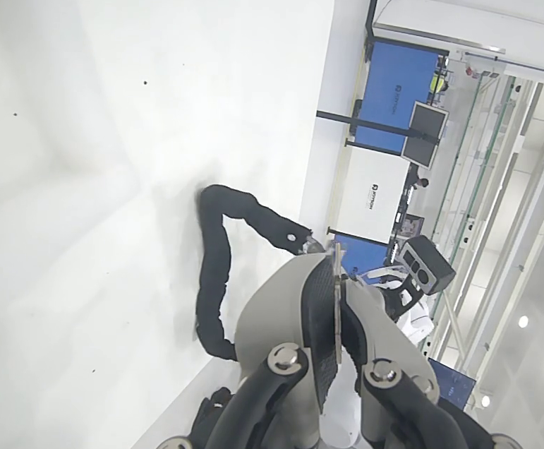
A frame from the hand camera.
The picture puts the key at pixel (339, 310) at a depth of 0.117m.
The range from the camera to the point at (178, 368) is 0.413m.
From the lens, the point at (293, 56) is about 0.555m away.
Behind the point at (313, 354), at a greater camera distance, sits the point at (92, 217), by 0.160m.
Measured in 3D, the distance from the point at (504, 93) to the point at (485, 212) is 1.559m.
